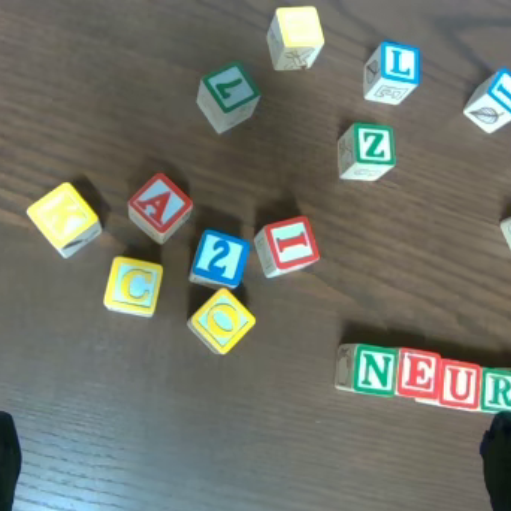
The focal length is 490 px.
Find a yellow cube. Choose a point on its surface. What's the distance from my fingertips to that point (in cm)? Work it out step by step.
Where the fingertips would meet: at (241, 441), depth ~ 9.5 cm
Yellow cube: at (221, 321), depth ~ 29.3 cm
Ahead = object depth - fingertip depth = 29.3 - 9.5 = 19.8 cm
Right of the fingertips ~ -1.4 cm
Down from the fingertips ~ -0.2 cm
Total distance = sqrt(ahead**2 + right**2 + down**2) = sqrt(19.8**2 + (-1.4)**2 + (-0.2)**2) = 19.9 cm
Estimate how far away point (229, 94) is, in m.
0.319
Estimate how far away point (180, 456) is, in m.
0.303
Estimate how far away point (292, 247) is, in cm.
30.9
